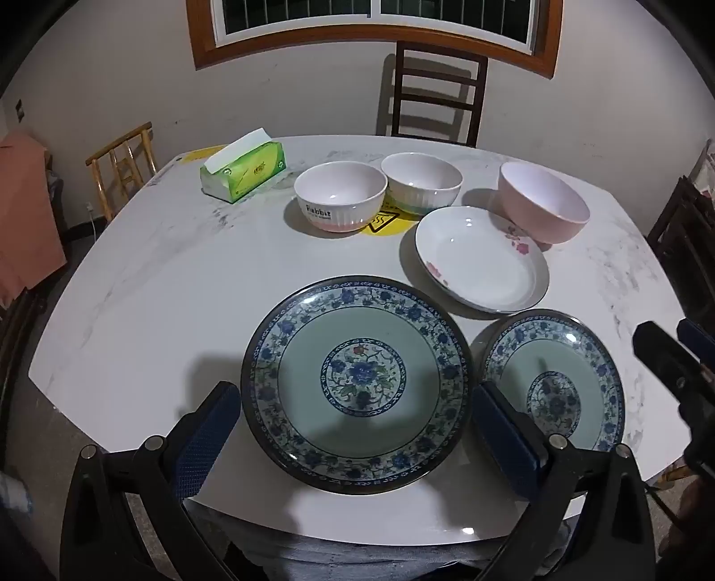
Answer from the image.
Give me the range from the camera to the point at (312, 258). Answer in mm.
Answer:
Roughly 313 mm
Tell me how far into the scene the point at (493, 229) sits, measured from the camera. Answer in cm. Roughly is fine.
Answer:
Roughly 31 cm
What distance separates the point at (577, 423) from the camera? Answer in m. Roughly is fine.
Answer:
Roughly 0.18 m
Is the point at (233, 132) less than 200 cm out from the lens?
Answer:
Yes
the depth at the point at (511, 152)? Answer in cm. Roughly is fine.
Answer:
Roughly 105 cm
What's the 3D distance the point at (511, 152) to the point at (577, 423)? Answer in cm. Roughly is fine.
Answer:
Roughly 134 cm
